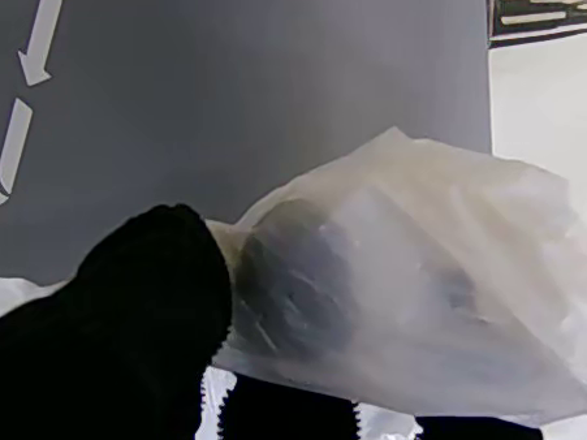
the surface at (290,208) vs the surface at (574,110) nearer: The surface at (290,208)
greater camera distance (the surface at (254,182), the surface at (280,228)): The surface at (254,182)
depth at the surface at (337,211): 11.6 cm
camera-to-surface at (5,251) distance: 18.0 cm
